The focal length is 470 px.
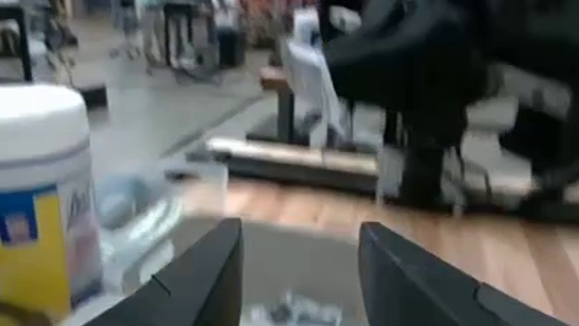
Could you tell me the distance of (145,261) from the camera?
0.388 meters

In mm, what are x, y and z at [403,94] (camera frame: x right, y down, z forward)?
(57, -34, 238)

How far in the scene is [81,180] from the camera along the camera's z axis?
33.4cm

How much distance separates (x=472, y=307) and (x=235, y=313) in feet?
0.146

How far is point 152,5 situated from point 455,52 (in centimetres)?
573.7

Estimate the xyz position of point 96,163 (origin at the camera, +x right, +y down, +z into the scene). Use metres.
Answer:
(-1.293, 0.000, 3.070)

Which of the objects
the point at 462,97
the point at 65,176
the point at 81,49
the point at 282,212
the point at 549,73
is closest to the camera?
the point at 549,73

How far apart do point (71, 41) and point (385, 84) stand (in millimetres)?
6058

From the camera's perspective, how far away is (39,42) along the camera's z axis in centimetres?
429.9

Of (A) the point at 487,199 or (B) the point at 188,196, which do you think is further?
(A) the point at 487,199

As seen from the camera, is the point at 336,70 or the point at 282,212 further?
the point at 282,212

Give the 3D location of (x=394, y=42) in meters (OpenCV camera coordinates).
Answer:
(0.050, -0.058, 0.228)

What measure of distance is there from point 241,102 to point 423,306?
481.7cm

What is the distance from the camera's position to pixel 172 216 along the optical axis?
1.812 feet

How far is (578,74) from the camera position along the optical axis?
0.190 m

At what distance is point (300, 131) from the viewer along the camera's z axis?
2.028m

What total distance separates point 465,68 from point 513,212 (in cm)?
50.5

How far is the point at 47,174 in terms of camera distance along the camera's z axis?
305mm

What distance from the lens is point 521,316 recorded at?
65 mm

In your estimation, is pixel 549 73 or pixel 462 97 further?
pixel 462 97

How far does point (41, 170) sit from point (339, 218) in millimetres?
420

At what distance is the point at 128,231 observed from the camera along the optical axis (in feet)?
1.746

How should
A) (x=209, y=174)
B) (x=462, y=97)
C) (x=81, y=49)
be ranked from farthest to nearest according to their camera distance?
(x=81, y=49) > (x=209, y=174) > (x=462, y=97)
